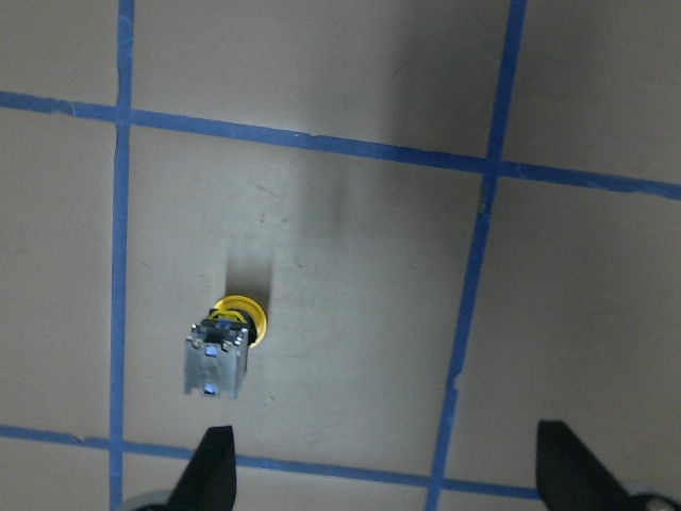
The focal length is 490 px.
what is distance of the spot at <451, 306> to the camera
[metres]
Roughly 0.348 metres.
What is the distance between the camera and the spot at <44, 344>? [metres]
Roughly 0.352 metres.
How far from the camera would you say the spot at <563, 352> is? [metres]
Roughly 0.357 metres.
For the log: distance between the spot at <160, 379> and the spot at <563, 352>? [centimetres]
Roughly 29.3 centimetres.
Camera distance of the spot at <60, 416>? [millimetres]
Roughly 365 millimetres.
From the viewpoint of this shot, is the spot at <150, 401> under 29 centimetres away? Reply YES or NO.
NO.
